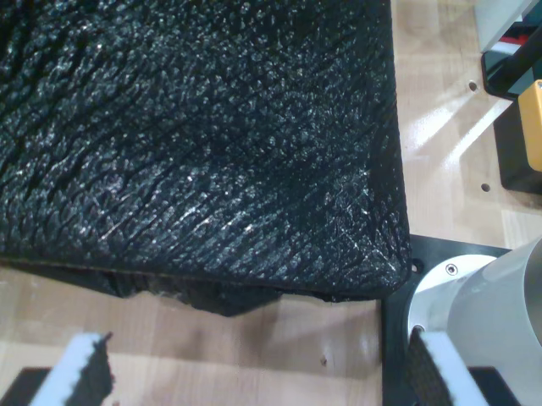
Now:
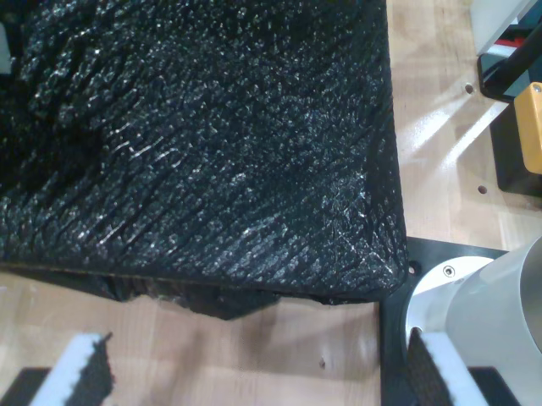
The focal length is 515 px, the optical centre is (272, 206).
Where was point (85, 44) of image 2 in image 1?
[87, 38]
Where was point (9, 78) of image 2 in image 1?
[11, 72]
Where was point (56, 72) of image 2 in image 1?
[58, 66]
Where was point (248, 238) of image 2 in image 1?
[250, 235]
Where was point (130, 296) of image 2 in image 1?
[132, 292]
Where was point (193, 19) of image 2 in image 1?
[196, 14]
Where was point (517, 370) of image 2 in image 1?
[519, 368]
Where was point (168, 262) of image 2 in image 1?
[169, 258]
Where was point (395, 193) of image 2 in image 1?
[398, 190]
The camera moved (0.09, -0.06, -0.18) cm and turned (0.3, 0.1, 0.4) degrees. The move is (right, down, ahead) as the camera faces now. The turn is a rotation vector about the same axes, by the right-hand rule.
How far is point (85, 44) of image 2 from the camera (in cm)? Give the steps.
Match in image 1: (87, 38)
Lens distortion: small
With the camera's turn undone = (87, 38) rotated by (-0.3, -0.1, -0.4) degrees = (85, 42)
Shift in y = 42 - 44 = -2 px, too small to triangulate
Depth ≈ 29.4 cm
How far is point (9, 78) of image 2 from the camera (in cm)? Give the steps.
Match in image 1: (11, 72)
Lens distortion: small
With the camera's turn undone = (11, 72) rotated by (-0.3, -0.1, -0.4) degrees = (9, 77)
Shift in y = 77 - 78 = -1 px, too small to triangulate
Depth ≈ 27.6 cm
